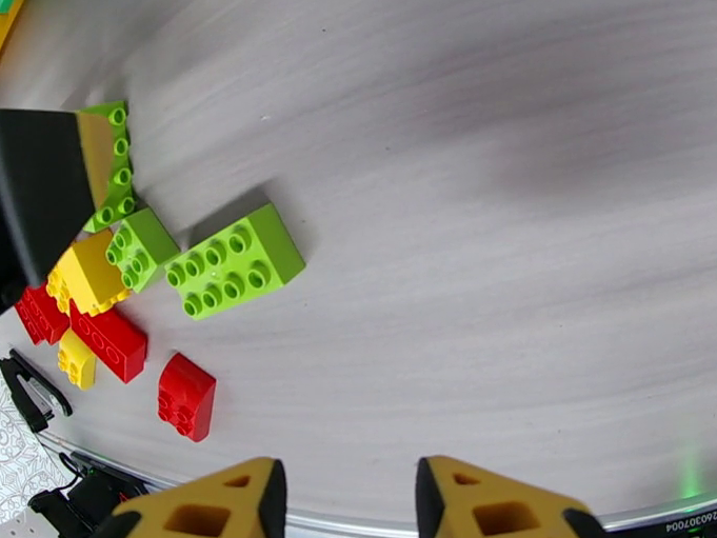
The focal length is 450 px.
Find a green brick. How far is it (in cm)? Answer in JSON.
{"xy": [251, 258], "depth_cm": 17.5}
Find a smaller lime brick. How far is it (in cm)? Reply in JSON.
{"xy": [143, 246], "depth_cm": 20.1}
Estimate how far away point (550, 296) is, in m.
0.15
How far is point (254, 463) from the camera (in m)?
0.08
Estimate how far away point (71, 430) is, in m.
0.45
